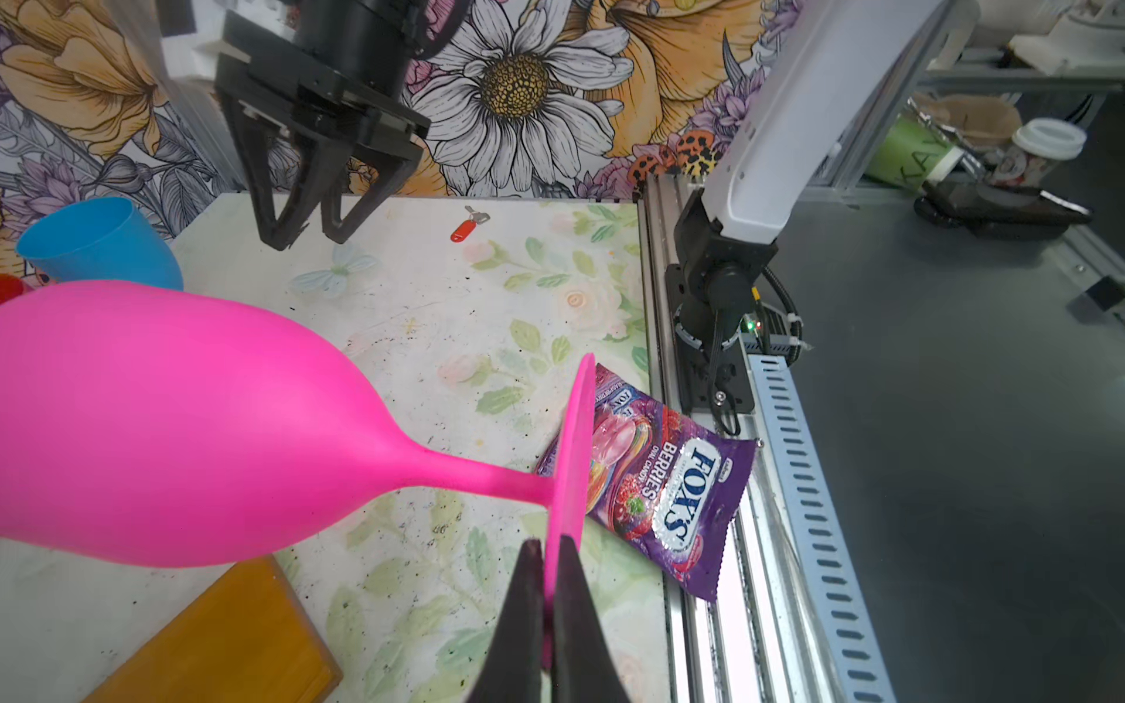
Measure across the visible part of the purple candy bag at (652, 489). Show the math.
Physical size ≈ 11.8 cm
Opposite edges: (626, 540), (689, 418)
Size in the image = √((689 − 626)² + (540 − 418)²) = 137 px
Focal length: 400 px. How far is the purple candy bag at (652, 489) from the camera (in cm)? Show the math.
Depth = focal length × physical size ÷ size in the image = 400 × 11.8 ÷ 137 = 34.5 cm
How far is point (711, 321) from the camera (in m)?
0.411
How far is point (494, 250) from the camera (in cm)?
56.8
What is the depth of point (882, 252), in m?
0.528
